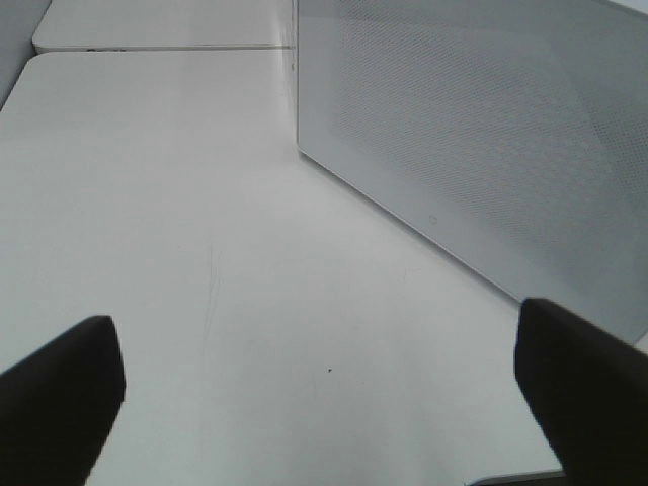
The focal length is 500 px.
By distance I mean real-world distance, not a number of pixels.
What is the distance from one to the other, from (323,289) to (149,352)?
0.147 m

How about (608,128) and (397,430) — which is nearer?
(608,128)

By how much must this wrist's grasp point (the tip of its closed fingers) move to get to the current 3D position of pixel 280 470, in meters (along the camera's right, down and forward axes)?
(-0.027, 0.133, 0.211)

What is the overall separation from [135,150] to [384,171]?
285mm

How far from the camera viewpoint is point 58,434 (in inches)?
3.70

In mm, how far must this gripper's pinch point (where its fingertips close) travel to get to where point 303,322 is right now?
292

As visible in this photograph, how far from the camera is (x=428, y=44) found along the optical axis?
0.318 meters

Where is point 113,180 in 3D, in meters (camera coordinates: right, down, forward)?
(-0.213, -0.041, 0.514)

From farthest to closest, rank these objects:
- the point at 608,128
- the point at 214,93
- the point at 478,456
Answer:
the point at 214,93, the point at 478,456, the point at 608,128

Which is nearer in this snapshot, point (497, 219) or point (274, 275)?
point (497, 219)

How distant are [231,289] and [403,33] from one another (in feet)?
0.801

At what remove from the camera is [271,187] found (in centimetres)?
51.3

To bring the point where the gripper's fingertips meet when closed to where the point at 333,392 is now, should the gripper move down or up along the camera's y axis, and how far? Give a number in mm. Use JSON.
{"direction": "down", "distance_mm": 95}

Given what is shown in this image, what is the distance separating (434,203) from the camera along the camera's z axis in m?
0.404

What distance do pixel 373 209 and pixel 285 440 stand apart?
0.770ft

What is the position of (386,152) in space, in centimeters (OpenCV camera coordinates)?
(5.2, -5.6, 40.8)

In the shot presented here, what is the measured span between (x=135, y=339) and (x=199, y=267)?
0.081 metres

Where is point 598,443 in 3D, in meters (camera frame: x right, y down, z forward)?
(0.050, 0.041, 0.092)

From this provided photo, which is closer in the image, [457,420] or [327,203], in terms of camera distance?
[457,420]

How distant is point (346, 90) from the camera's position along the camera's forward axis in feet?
1.367

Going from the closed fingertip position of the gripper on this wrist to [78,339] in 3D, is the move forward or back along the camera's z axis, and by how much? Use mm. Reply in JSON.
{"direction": "back", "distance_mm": 18}

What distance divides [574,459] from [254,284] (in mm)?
350

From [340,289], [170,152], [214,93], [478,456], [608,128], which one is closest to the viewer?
[608,128]

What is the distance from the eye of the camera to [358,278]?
1.440 ft

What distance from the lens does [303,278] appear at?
437 mm

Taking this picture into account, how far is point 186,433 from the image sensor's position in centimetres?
34.7

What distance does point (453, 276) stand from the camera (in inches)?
17.43
